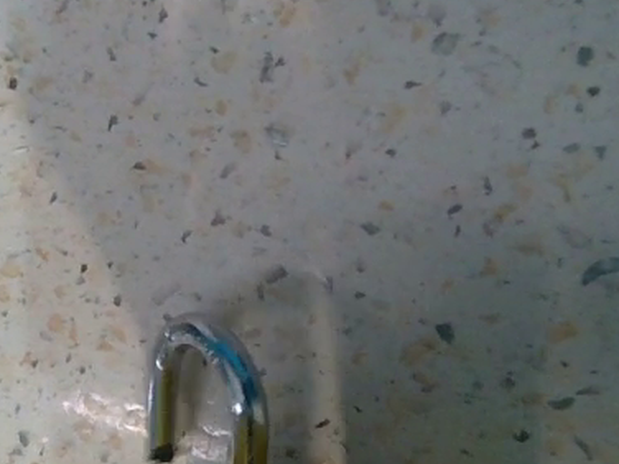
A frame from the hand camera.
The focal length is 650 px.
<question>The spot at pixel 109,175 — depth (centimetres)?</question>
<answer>~10.6 centimeters</answer>
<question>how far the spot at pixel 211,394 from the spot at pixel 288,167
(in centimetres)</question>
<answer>~3.7 centimeters</answer>
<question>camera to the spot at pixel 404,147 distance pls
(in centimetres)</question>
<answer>~9.2 centimeters</answer>
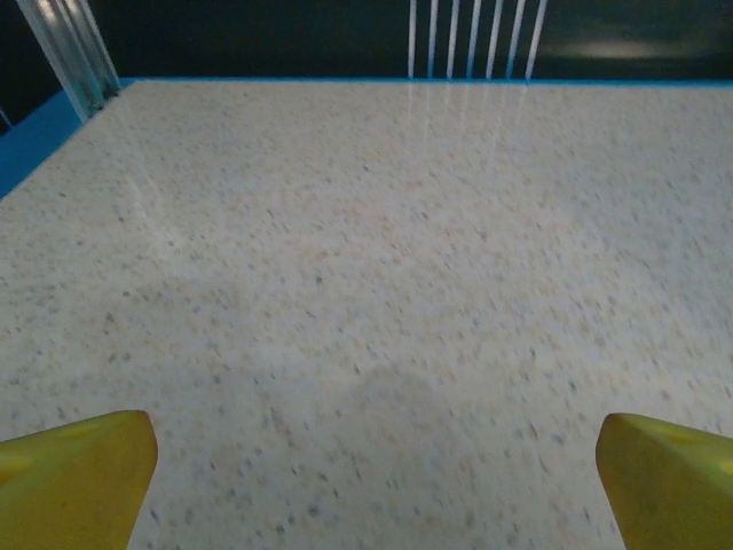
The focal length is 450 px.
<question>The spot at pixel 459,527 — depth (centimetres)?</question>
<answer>~14.8 centimeters</answer>
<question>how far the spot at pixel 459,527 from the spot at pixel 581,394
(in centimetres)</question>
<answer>~7.4 centimeters</answer>
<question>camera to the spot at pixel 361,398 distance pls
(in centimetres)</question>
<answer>~18.3 centimeters</answer>
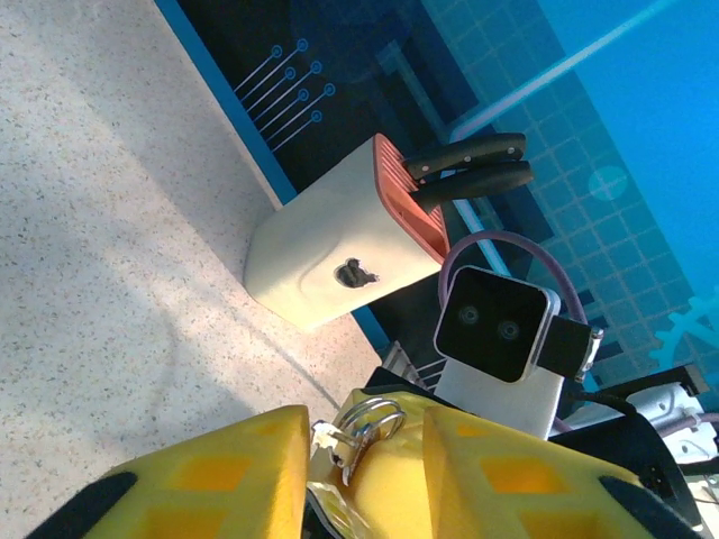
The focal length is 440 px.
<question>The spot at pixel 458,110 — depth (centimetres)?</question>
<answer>~58.0 centimeters</answer>
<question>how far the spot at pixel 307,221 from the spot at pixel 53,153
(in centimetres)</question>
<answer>~23.6 centimeters</answer>
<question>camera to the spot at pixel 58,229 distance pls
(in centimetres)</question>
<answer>~35.6 centimeters</answer>
